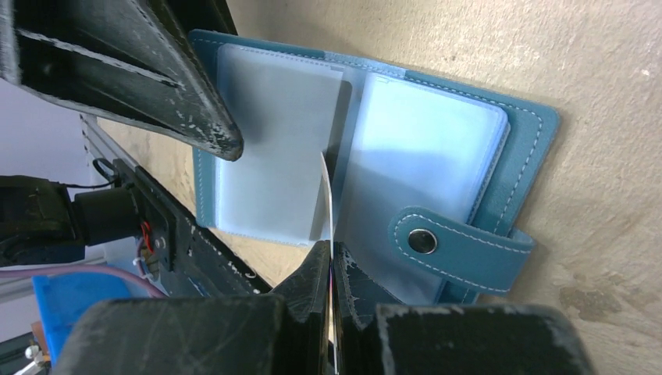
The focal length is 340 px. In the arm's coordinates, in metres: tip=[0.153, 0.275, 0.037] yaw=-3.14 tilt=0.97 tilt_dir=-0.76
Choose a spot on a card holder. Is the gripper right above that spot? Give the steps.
Card holder: at (424, 283)
Going straight down, the gripper lands at: (361, 242)
Offset right in the image: about 0.032 m
Offset up in the image: about -0.012 m
Image right, in the arm's axes = (cos(yaw), sin(yaw)) = (cos(-3.14), sin(-3.14)) = (-1.000, -0.002)
Image up, in the arm's axes = (-sin(yaw), cos(yaw)) = (0.002, -1.000)
Move = offset right * image right + offset up * image up = 0.032 * (-1.000, -0.002) + (-0.012) * (0.002, -1.000) = (-0.032, 0.012) m
New position = tip + move = (0.153, 0.275) + (-0.032, 0.012) = (0.121, 0.287) m
Distance to move = sqrt((-0.032)^2 + 0.012^2) = 0.034 m
Lined up (within 0.02 m)? 0.034 >= 0.02, so no
